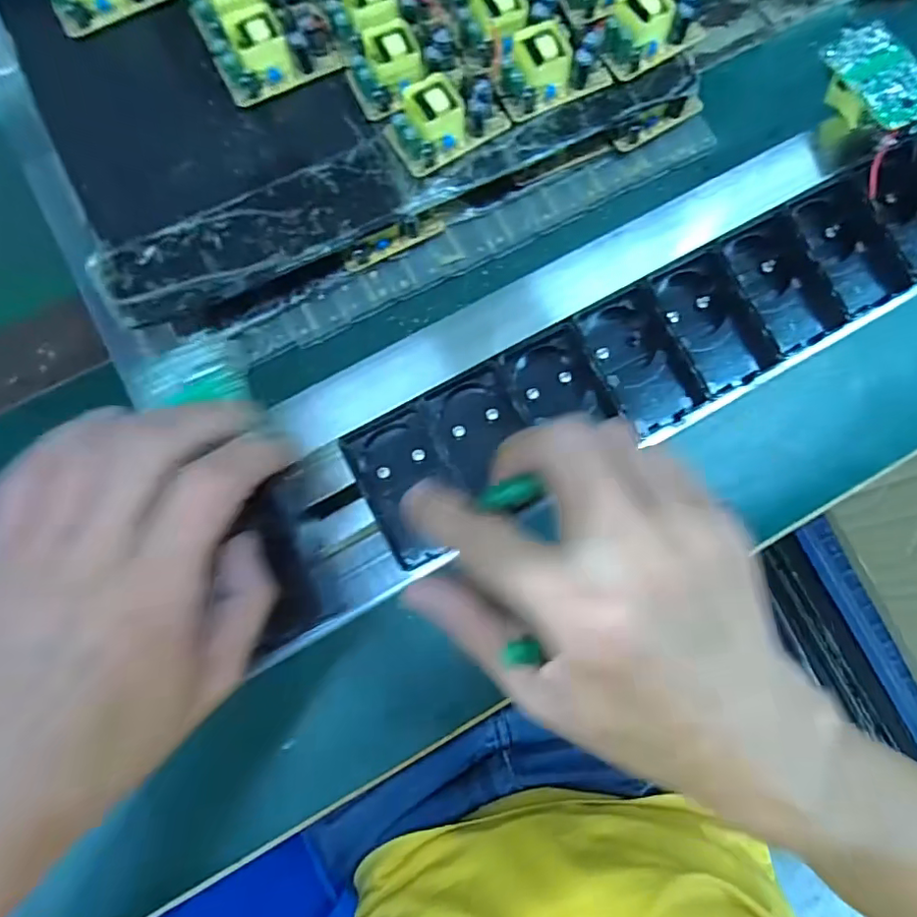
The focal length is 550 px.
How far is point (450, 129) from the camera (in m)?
0.29
